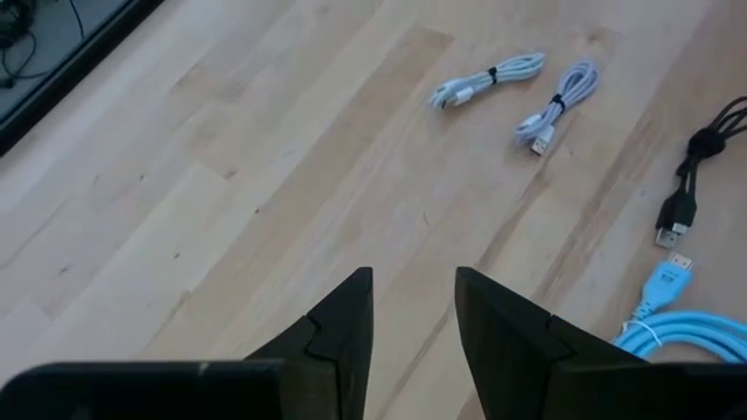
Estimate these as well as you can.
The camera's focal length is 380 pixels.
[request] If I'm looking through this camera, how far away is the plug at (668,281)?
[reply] ~26.3 cm
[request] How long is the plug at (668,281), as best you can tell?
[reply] ~5.6 cm
